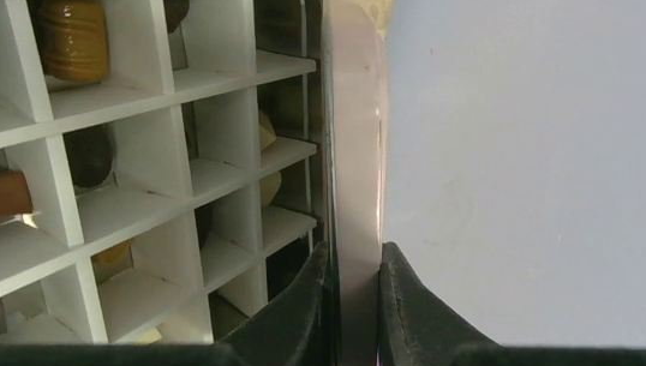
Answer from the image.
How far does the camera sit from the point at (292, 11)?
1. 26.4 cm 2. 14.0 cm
1

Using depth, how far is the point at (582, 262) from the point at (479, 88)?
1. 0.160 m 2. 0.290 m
1

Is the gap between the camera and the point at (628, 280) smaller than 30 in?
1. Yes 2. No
1

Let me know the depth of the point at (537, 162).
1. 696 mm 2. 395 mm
2

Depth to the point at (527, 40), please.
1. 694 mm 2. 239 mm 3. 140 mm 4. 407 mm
4

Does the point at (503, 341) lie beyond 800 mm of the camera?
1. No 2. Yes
1

